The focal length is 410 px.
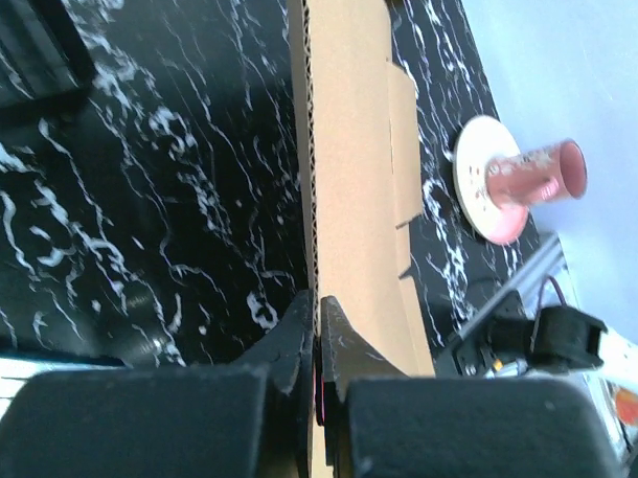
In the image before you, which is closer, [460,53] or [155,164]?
[155,164]

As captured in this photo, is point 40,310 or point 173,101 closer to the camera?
point 40,310

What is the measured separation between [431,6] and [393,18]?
0.102 meters

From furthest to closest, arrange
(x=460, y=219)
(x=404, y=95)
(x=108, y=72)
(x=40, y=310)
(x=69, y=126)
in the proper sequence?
(x=460, y=219), (x=404, y=95), (x=108, y=72), (x=69, y=126), (x=40, y=310)

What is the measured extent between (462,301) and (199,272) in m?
0.400

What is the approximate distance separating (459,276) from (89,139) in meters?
0.498

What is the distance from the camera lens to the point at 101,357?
321 mm

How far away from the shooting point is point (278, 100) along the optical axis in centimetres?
44.7

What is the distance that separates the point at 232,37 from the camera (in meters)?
0.421

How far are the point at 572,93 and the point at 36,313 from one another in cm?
79.4

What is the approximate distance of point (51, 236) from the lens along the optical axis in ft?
1.019

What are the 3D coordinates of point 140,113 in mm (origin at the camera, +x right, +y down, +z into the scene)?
(-156, -110, 360)

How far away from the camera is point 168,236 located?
0.362 metres

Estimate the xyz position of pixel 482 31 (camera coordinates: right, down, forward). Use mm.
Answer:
(288, -364, 712)

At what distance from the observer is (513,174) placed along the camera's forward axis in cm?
61.6

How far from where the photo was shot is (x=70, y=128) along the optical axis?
32.6cm

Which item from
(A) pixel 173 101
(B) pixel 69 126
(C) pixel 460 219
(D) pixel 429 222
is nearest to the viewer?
(B) pixel 69 126

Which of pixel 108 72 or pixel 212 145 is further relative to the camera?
pixel 212 145

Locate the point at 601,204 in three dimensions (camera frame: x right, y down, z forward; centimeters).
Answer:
(50.9, -6.2, 71.8)

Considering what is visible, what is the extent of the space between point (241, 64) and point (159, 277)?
0.763ft

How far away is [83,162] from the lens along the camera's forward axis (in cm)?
32.9

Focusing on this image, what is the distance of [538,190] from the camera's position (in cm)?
59.4

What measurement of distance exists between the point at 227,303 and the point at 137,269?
0.285ft
